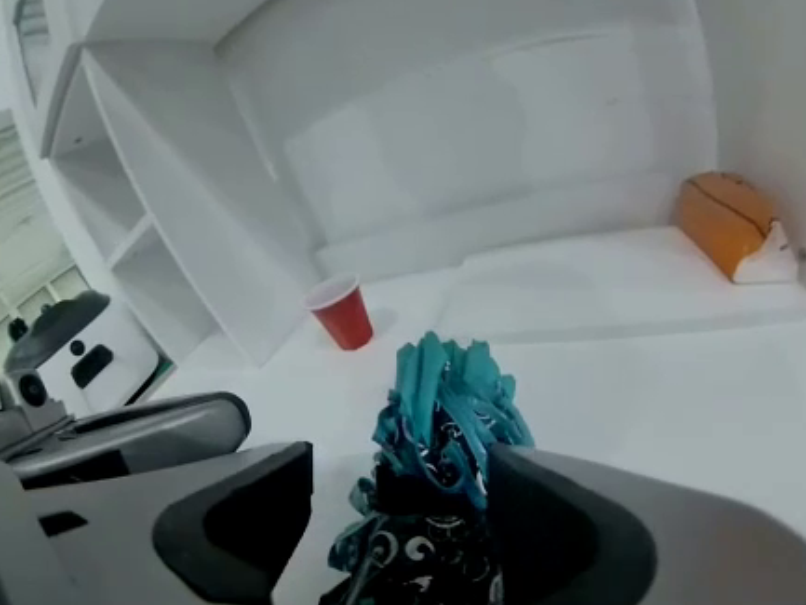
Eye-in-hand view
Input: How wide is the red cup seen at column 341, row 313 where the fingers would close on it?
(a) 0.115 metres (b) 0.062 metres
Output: (b)
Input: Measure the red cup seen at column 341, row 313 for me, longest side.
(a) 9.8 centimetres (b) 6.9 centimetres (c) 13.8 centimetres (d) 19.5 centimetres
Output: (a)
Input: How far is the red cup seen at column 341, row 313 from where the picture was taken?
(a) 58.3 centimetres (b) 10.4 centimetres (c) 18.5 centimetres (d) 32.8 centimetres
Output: (d)
